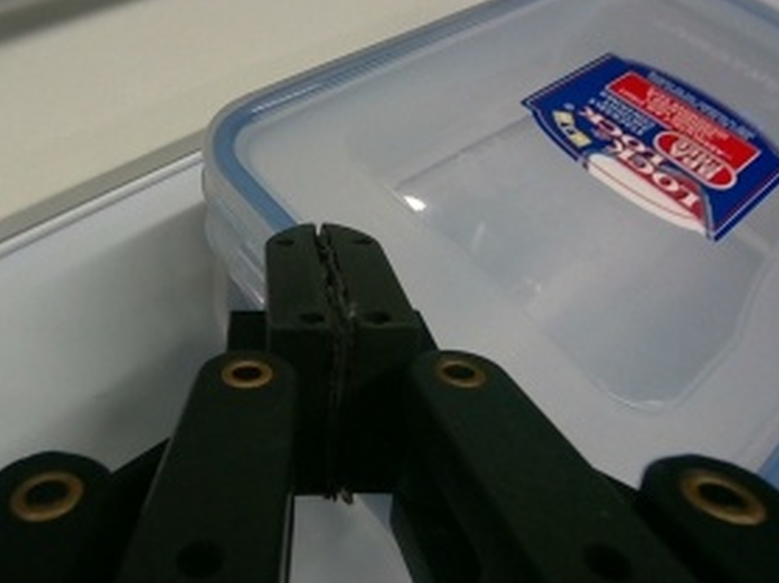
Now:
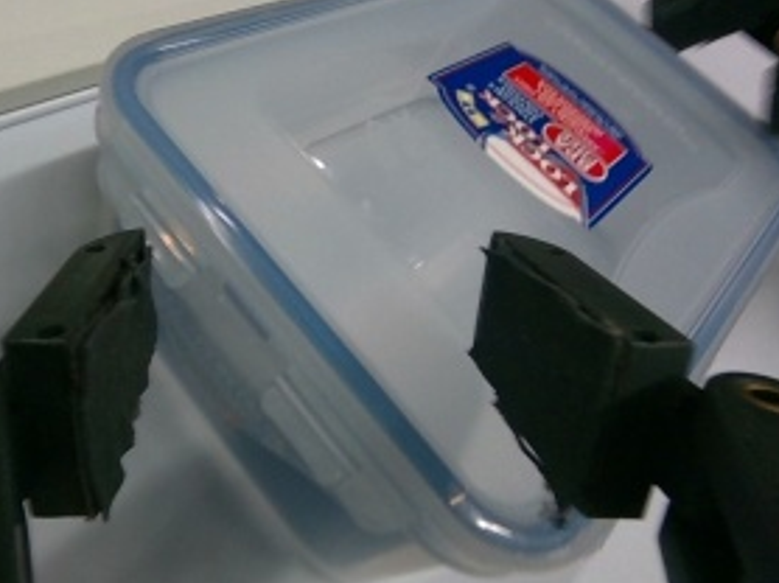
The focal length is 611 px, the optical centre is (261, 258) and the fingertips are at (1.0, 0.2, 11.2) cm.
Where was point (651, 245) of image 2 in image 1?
out of view
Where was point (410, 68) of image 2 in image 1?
[502, 96]
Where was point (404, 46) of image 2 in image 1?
[496, 73]
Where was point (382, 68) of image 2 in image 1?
[472, 100]
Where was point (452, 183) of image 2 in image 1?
[554, 207]
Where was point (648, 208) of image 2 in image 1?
out of view
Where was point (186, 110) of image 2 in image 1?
[281, 164]
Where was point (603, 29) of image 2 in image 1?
[728, 20]
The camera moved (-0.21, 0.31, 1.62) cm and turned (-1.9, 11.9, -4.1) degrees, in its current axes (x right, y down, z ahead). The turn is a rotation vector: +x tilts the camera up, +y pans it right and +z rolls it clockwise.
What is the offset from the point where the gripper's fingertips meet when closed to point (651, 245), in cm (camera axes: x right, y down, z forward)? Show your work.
Same point in image 1: out of view, so can't triangulate
Estimated depth ≈ 13.8 cm
Right of the camera = (x - centre x) * depth / focal length = (651 - 261) * 13.8 / 611 = 8.8 cm
Down from the camera = (y - centre y) * depth / focal length = (245 - 258) * 13.8 / 611 = -0.3 cm
From the fingertips = (right, down, depth) - fingertips = (8.8, -0.3, 13.8) - (1.0, 0.2, 11.2) = (7.8, -0.5, 2.6) cm
Between the fingers? no
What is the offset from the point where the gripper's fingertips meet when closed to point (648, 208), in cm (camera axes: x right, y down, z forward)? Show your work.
Same point in image 1: out of view, so can't triangulate
Estimated depth ≈ 14.5 cm
Right of the camera = (x - centre x) * depth / focal length = (648 - 261) * 14.5 / 611 = 9.2 cm
Down from the camera = (y - centre y) * depth / focal length = (208 - 258) * 14.5 / 611 = -1.2 cm
From the fingertips = (right, down, depth) - fingertips = (9.2, -1.2, 14.5) - (1.0, 0.2, 11.2) = (8.2, -1.4, 3.3) cm
Between the fingers? no
